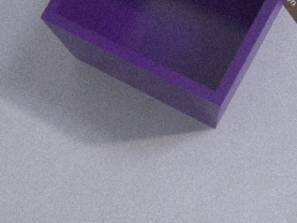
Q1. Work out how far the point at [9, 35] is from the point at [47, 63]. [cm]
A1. 3.2 cm.

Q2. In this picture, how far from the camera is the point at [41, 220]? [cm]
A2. 19.9 cm.

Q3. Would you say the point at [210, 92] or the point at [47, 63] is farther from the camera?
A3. The point at [47, 63].

